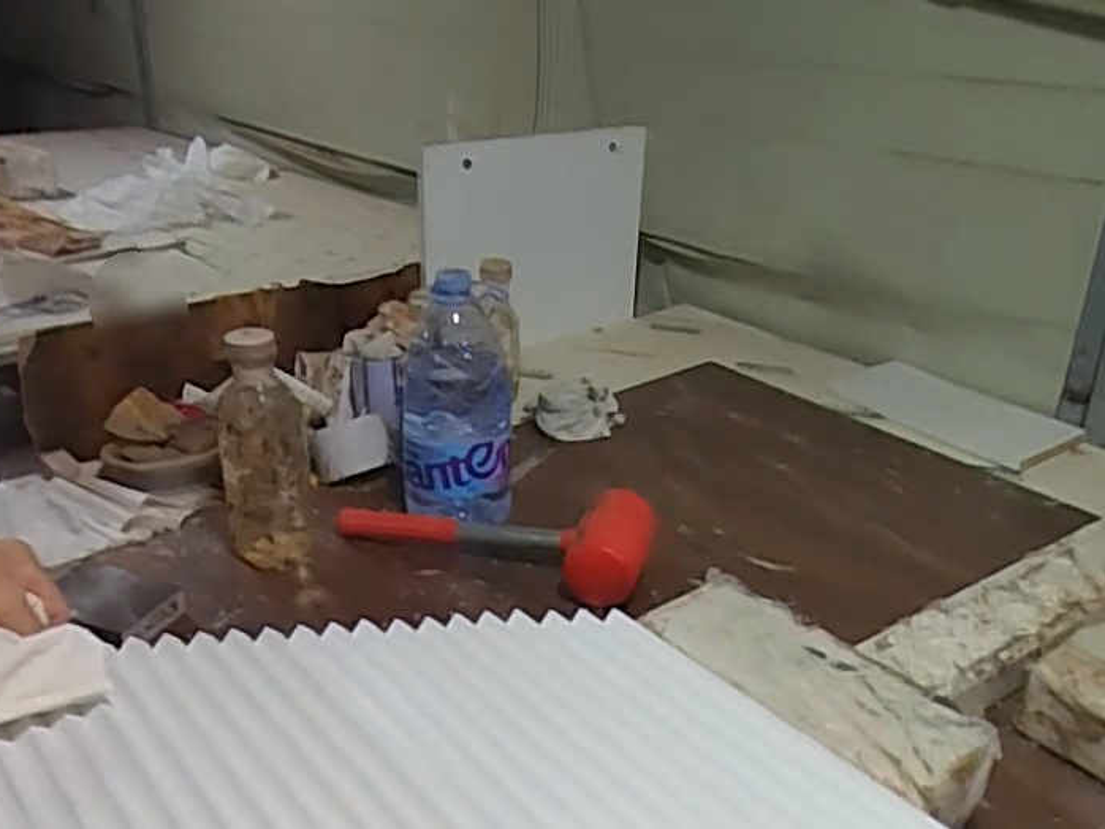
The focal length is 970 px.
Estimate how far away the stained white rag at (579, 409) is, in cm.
112.1
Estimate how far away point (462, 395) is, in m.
0.842
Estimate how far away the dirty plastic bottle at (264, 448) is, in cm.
82.8
